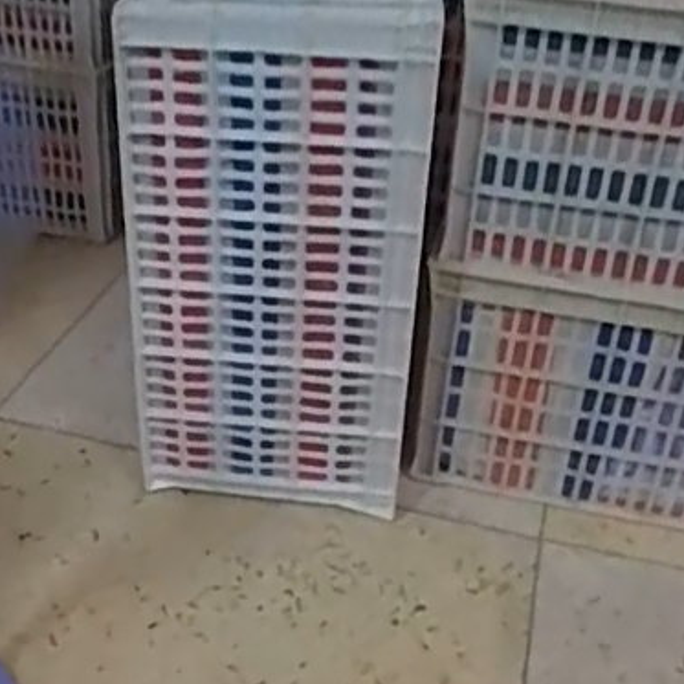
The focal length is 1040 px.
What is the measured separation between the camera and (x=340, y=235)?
1426mm

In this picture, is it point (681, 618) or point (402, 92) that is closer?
point (402, 92)

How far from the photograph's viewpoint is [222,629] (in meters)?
1.497

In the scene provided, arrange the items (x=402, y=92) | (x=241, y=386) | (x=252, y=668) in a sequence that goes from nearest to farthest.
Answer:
(x=402, y=92) → (x=252, y=668) → (x=241, y=386)

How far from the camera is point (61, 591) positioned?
151.0cm

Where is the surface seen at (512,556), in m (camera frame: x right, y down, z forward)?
(0.266, 0.336, 1.638)

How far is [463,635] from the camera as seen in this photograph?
1.501 m

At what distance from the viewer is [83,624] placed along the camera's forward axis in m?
1.469

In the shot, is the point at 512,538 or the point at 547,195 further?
the point at 512,538

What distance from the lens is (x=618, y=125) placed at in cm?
141.5

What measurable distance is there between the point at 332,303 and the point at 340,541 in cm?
39.8

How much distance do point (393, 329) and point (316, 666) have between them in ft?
1.606

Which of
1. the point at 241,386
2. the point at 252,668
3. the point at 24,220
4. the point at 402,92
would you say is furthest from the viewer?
the point at 24,220

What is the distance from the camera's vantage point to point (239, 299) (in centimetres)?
150.0

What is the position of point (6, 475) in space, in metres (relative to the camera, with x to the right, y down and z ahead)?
(-0.576, 0.230, 1.750)

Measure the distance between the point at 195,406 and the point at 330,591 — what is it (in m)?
0.354

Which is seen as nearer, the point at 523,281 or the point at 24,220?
the point at 523,281

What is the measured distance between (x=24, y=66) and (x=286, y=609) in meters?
1.287

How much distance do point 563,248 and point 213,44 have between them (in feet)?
1.876

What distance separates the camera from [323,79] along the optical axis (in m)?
1.293

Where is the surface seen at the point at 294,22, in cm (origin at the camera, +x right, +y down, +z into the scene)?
(-6.3, -41.9, 137.1)

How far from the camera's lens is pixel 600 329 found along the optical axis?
156.3 centimetres

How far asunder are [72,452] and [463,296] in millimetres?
718
